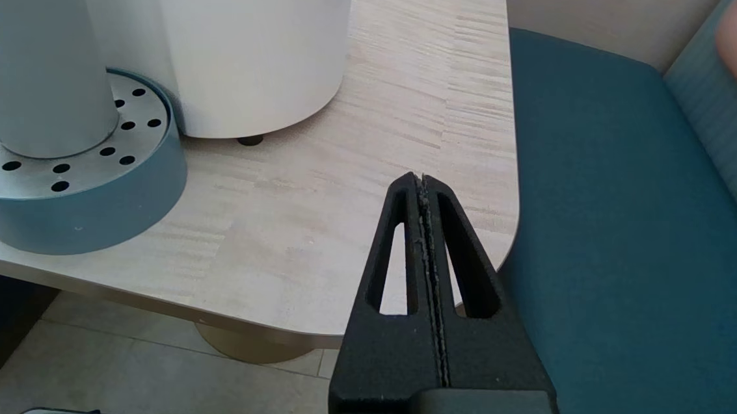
distance from camera to the cup at pixel <26, 56>?
About 184 mm.
distance from camera to the spot at <311, 335>?
About 218 mm.
distance from camera to the drip tray at pixel <91, 192>?
About 209 mm.
